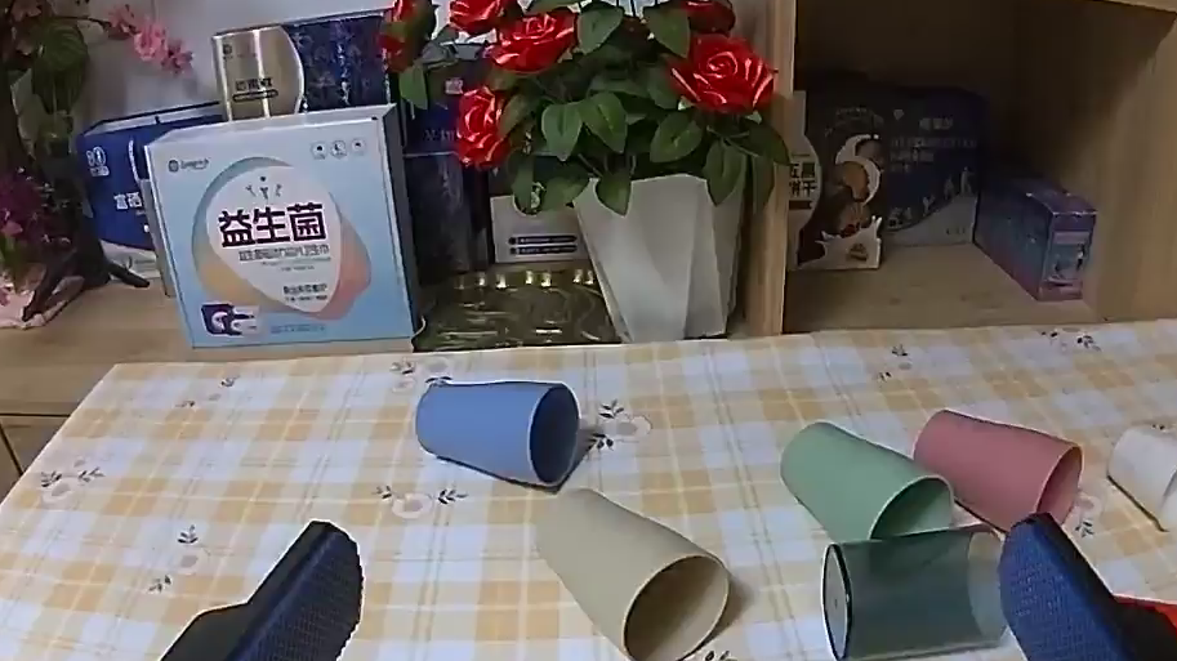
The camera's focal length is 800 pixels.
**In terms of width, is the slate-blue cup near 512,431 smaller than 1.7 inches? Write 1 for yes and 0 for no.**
0

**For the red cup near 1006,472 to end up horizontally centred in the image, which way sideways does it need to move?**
Left

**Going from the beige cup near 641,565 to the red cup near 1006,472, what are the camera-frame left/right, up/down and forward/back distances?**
Right 9.0 inches, then up 0.9 inches, then forward 3.3 inches

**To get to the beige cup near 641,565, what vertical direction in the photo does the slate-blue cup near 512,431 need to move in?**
Down

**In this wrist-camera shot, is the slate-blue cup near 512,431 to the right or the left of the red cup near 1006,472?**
Left

